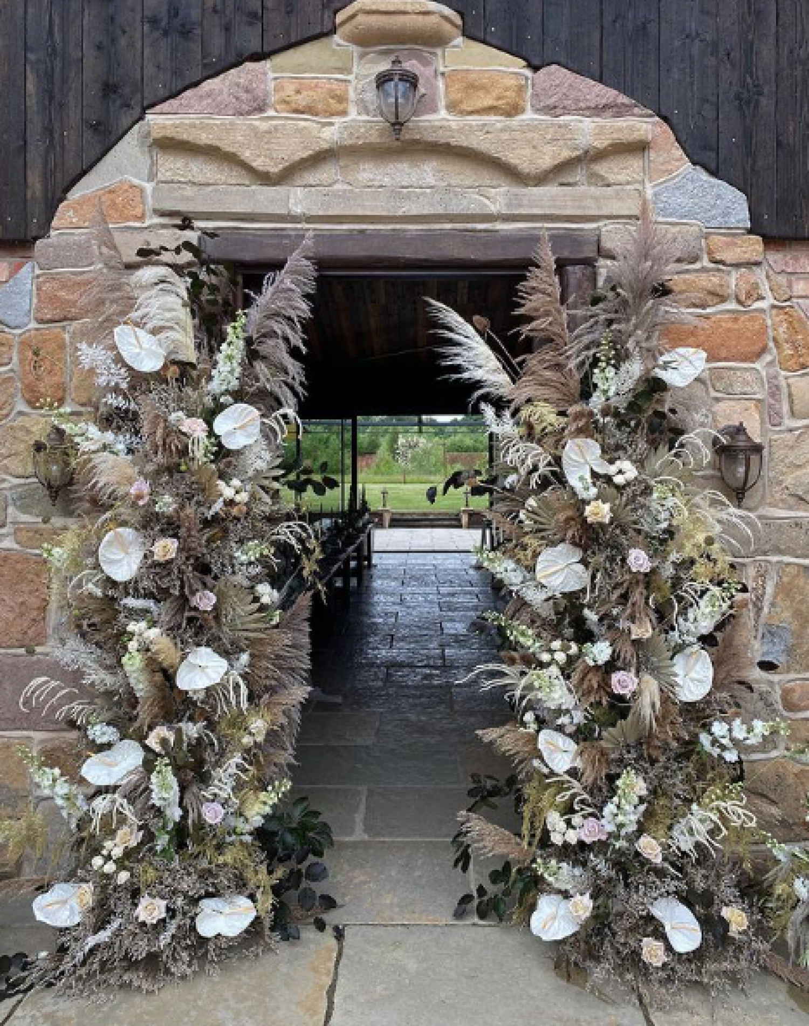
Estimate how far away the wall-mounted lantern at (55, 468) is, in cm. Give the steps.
Edge pixels: (50, 427), (55, 503)
Real size ≈ 24.0 cm
Size in pixels = sqrt((55 - 50)^2 + (503 - 427)^2) = 76 px
Focal length ≈ 760 px
Depth = focal length * real size / size in pixels = 760 * 24.0 / 76 = 240.0 cm
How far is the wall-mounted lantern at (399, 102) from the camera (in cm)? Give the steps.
Edge pixels: (396, 56), (396, 138)
Real size ≈ 25.6 cm
Size in pixels = 138 - 56 = 82 px
Depth = focal length * real size / size in pixels = 760 * 25.6 / 82 = 237.3 cm
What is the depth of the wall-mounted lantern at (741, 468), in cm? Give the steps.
Edge pixels: (723, 426), (741, 505)
Real size ≈ 26.0 cm
Size in pixels = sqrt((741 - 723)^2 + (505 - 426)^2) = 81 px
Depth = focal length * real size / size in pixels = 760 * 26.0 / 81 = 244.0 cm
